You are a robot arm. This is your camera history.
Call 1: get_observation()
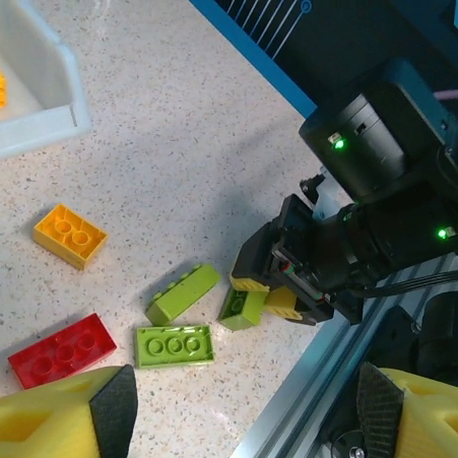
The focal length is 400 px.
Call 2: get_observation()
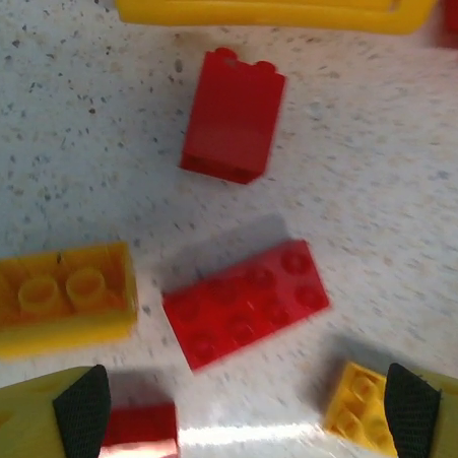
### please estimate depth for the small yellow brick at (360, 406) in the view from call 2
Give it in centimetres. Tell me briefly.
17.0 cm.

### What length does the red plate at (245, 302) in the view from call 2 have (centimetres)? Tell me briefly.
Estimated 6.3 cm.

